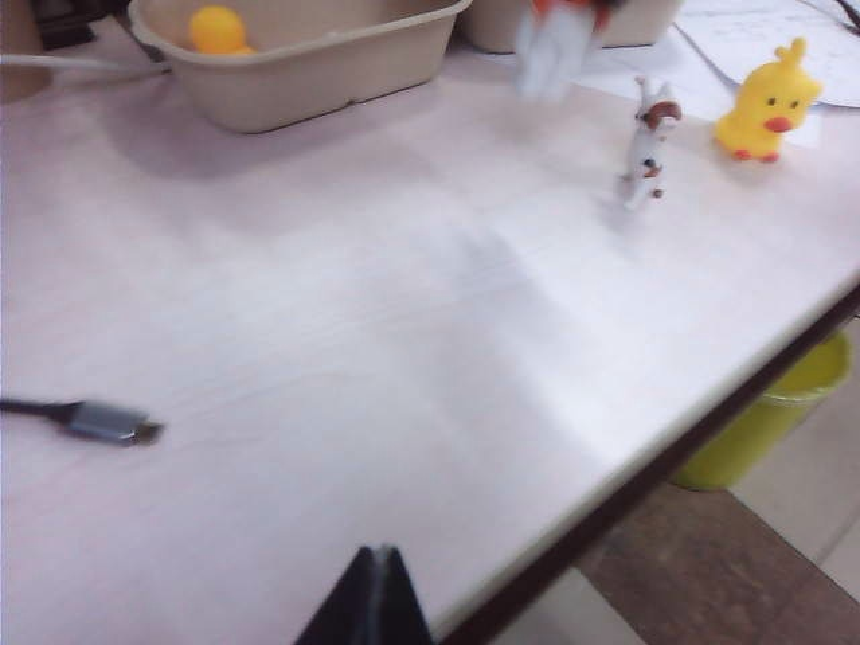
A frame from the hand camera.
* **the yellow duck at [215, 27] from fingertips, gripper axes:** left 114 mm, up 59 mm, forward 297 mm
